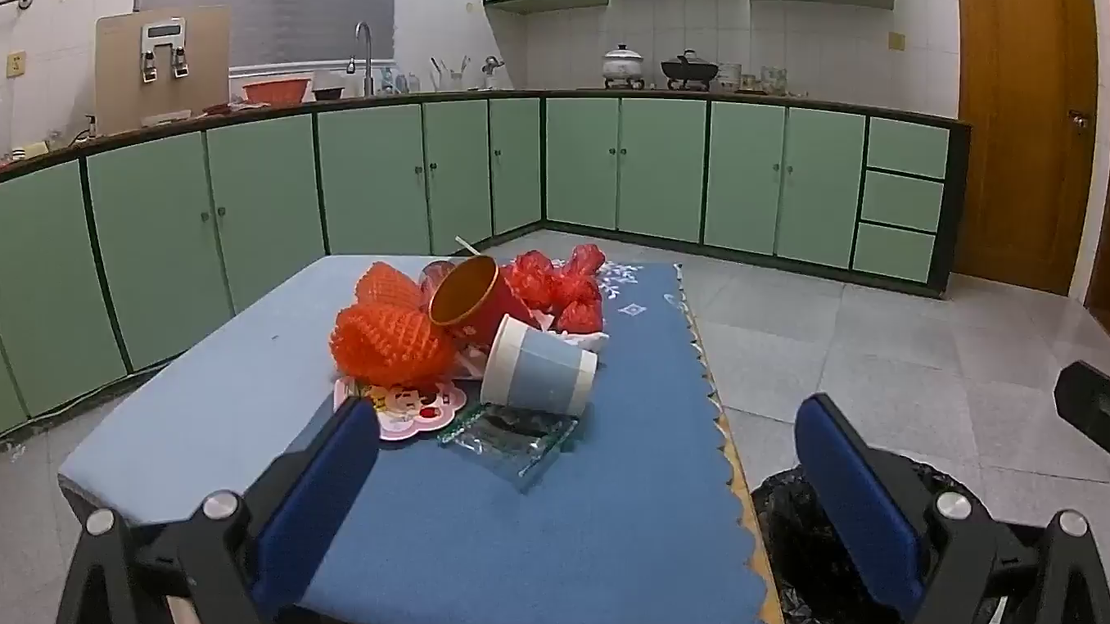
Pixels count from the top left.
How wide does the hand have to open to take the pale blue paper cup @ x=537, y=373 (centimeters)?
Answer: 7.6 cm
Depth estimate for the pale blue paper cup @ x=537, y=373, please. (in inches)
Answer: 13.8 in
